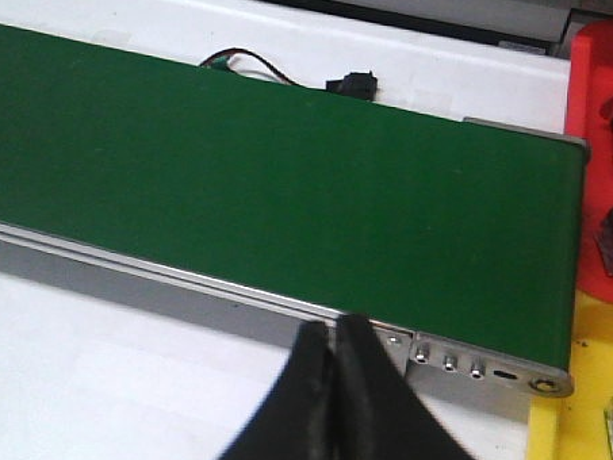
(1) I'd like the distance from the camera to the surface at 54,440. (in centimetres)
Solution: 39.0
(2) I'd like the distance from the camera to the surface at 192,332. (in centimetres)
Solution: 42.3
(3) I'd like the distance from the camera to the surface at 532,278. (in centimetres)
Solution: 35.5
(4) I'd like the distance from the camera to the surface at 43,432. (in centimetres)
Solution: 39.2
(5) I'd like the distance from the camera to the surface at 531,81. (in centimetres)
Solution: 52.4
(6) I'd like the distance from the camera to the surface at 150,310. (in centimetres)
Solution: 43.2
